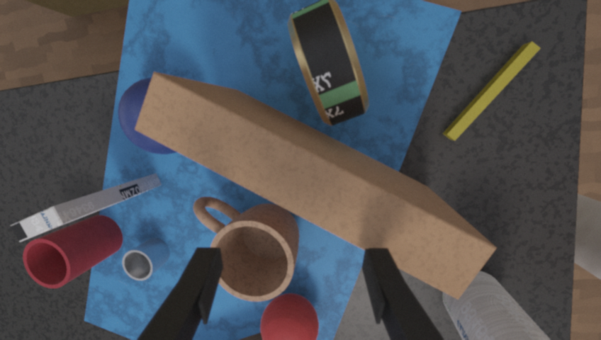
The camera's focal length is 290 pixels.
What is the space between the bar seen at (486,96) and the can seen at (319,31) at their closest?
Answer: 75 millimeters.
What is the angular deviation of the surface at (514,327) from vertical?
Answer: 0°.
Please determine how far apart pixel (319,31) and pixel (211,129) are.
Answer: 89 millimeters.
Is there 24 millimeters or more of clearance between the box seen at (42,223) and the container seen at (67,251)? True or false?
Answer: True.
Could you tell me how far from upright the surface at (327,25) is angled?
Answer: 66°.
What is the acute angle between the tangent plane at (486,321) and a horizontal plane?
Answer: 90°.
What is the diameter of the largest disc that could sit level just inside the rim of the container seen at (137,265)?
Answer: 29 millimeters.
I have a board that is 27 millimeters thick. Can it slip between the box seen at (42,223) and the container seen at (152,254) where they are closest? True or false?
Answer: True.
